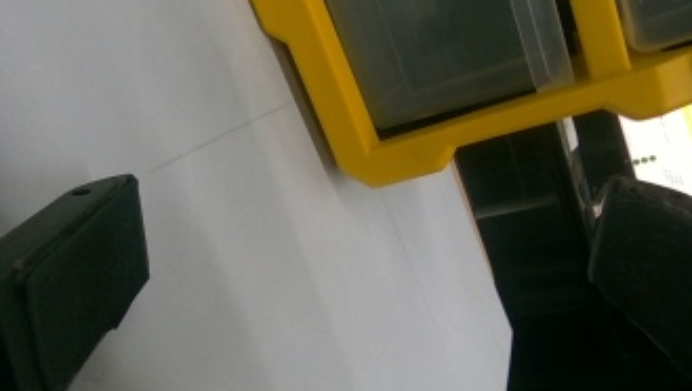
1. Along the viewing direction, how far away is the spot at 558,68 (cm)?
Approximately 15.7 centimeters.
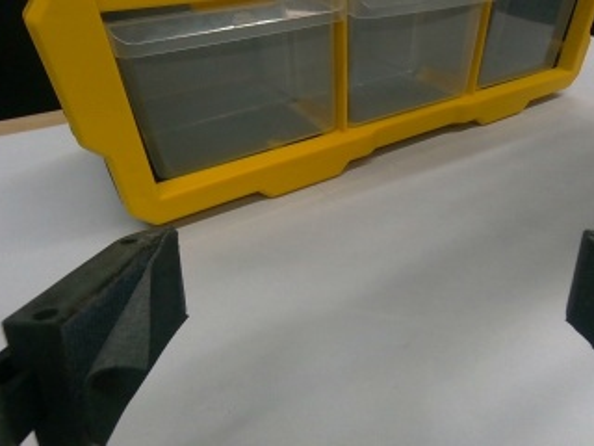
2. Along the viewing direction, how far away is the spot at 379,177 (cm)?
Approximately 26.2 centimeters.
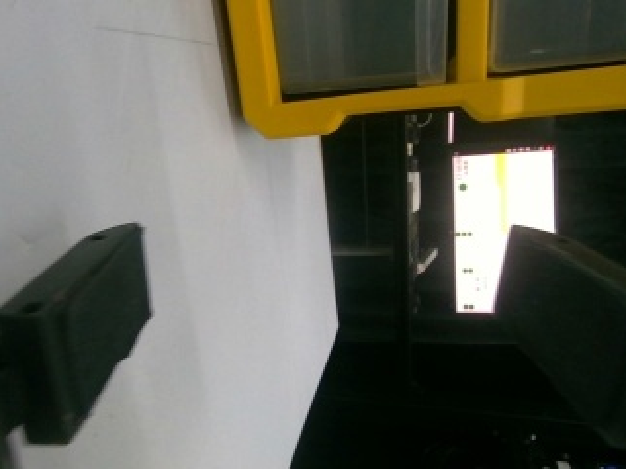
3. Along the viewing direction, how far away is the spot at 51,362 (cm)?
Approximately 5.8 centimeters.
